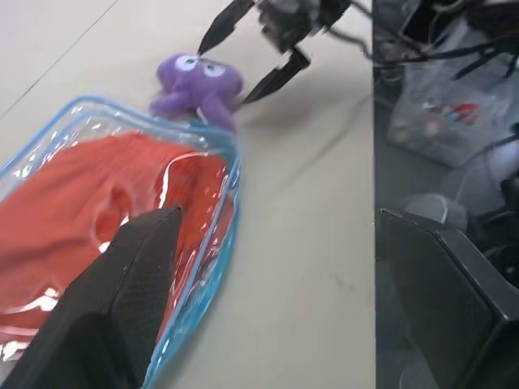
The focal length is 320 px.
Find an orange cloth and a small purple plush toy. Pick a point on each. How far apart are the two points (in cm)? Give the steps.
Orange cloth: pixel (62, 218), depth ≈ 24.6 cm
Small purple plush toy: pixel (199, 84), depth ≈ 35.5 cm
Gap in the image plane ≈ 16.8 cm
Depth gap = 35.5 - 24.6 = 10.9 cm
Distance = sqrt(gap in the image plane^2 + depth gap^2) = sqrt(16.8^2 + 10.9^2) = 20.0 cm
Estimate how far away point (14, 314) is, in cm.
21.5
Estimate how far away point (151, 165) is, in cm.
28.0
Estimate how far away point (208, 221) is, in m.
0.271
